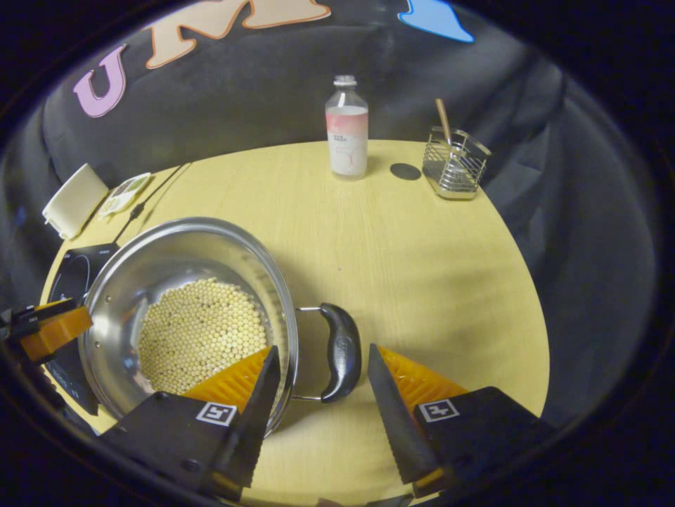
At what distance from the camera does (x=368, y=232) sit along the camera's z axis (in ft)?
0.948

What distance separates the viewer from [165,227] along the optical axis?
0.668 feet

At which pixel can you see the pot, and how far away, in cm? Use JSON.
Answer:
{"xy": [184, 277], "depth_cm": 23.8}

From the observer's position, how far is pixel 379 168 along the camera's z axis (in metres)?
0.380

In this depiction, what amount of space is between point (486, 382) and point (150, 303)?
42.8 centimetres

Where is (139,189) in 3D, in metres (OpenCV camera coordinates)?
(-0.498, -0.194, 0.385)

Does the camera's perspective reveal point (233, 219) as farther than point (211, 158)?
No

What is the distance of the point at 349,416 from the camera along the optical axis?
15.8 centimetres

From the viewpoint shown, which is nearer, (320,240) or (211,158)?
(320,240)

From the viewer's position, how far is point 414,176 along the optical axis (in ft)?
1.197

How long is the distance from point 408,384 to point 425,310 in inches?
5.72

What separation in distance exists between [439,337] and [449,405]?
15.8 centimetres

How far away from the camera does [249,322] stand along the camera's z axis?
217 millimetres

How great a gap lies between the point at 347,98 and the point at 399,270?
27.3 cm

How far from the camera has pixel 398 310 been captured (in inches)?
8.89

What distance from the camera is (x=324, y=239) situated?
28.4cm

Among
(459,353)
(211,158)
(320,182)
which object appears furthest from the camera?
(211,158)

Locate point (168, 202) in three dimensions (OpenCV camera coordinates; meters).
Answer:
(-0.341, -0.122, 0.354)
